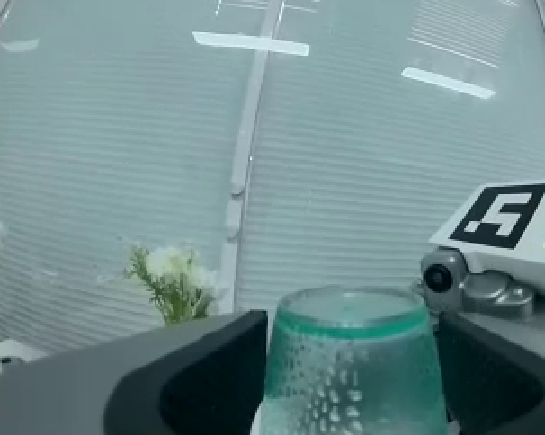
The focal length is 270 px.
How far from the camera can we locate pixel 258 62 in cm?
64.5

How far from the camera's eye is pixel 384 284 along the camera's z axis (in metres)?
0.60

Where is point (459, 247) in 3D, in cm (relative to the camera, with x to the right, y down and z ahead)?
(11.0, 2.1, 13.6)

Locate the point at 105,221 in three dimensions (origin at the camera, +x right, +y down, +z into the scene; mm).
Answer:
(-402, 17, 644)

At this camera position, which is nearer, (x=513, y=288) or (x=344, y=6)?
(x=513, y=288)

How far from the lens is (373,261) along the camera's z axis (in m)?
0.61

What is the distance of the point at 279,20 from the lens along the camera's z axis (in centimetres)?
65.0

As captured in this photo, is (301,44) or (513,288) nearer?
(513,288)

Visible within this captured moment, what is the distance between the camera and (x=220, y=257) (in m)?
0.62

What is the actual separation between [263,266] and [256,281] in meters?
0.04

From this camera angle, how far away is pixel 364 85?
632 mm

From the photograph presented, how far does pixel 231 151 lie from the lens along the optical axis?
0.64 meters

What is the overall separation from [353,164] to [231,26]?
0.51 metres

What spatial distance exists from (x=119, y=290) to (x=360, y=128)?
0.70m

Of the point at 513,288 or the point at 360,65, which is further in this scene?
the point at 360,65

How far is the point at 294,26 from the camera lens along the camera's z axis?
0.65 m

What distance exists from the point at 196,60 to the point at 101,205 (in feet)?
1.40

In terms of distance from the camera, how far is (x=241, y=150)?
633 mm

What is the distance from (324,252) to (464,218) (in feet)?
1.55

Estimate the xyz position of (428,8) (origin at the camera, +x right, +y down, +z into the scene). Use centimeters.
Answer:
(47.5, -69.9, 63.3)

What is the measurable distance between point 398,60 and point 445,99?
18.1 cm
